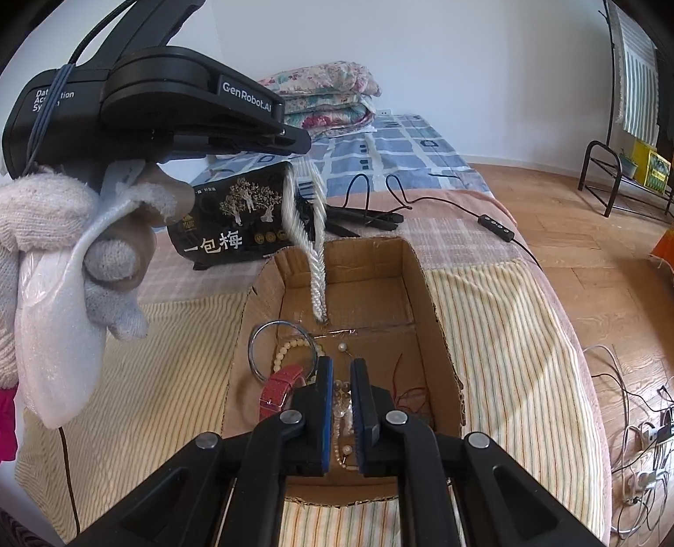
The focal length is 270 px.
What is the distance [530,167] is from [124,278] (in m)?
2.03

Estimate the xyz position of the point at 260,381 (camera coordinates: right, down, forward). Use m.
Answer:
(-0.074, 0.104, 0.239)

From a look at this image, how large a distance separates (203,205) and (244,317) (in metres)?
0.22

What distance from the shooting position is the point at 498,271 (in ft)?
1.04

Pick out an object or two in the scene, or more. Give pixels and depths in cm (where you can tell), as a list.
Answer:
- loose pearl (343, 347): 27.3 cm
- white pearl necklace (305, 234)
- open cardboard box (430, 314): 23.2 cm
- metal bangle (255, 334)
- red watch strap (281, 386): 19.0 cm

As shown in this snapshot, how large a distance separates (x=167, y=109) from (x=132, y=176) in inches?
1.43

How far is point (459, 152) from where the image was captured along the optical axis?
1431 millimetres

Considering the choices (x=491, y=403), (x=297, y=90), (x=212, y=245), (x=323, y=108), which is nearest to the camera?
(x=491, y=403)

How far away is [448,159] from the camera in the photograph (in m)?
0.70

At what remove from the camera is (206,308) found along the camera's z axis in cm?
35.9

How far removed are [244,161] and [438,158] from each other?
28.22 inches

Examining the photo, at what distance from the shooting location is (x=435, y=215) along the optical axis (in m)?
0.45

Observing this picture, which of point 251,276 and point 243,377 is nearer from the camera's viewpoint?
point 243,377

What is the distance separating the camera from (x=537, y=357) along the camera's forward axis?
0.729ft

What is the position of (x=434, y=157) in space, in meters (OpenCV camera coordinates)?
(0.290, -0.355, 0.726)

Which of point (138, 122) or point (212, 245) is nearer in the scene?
point (138, 122)

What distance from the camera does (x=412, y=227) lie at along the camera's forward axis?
1.387 ft

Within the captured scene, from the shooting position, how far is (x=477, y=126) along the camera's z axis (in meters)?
1.29
